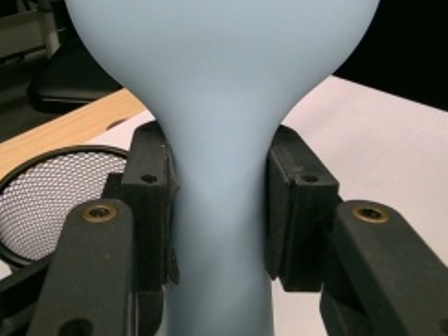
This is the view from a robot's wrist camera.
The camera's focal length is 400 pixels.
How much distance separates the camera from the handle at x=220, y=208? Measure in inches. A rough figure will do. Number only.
4
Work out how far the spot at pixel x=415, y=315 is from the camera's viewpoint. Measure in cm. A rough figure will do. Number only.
5
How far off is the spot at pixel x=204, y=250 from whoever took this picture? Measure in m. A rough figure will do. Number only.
0.10
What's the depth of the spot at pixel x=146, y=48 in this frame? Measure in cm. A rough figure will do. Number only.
9
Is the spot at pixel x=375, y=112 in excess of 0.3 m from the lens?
Yes
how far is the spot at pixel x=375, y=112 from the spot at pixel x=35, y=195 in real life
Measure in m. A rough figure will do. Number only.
0.39
